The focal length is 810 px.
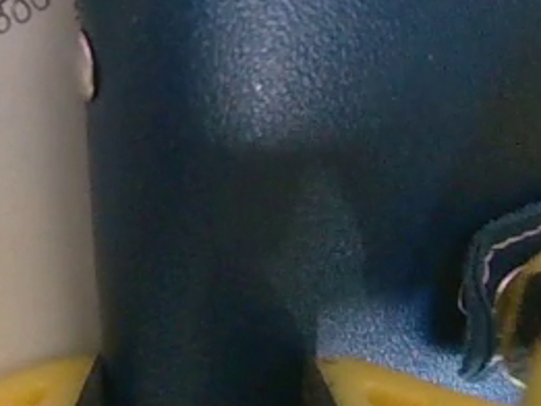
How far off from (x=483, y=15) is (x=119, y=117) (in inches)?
1.59

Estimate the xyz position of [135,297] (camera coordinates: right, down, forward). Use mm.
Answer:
(-14, 9, 83)

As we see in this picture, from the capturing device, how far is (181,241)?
0.08 m

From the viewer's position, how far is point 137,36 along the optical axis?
0.07m

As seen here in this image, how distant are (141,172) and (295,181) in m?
0.01

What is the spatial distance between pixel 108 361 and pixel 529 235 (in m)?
0.05

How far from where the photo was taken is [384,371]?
0.287 feet

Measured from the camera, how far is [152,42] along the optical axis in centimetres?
7.0

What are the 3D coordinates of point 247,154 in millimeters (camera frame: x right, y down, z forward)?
(-2, -5, 77)

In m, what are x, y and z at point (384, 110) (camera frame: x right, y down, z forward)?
(0.011, -0.010, 0.084)

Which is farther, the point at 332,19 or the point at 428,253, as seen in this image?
the point at 428,253

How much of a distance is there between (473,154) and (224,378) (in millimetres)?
37

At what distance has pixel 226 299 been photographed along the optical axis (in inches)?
3.30

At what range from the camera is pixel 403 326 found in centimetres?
9.9

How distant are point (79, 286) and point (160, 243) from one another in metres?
0.02

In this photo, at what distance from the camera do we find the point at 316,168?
82 millimetres

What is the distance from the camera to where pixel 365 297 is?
94 mm

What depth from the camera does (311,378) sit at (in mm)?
90

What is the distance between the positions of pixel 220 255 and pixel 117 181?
1.3cm
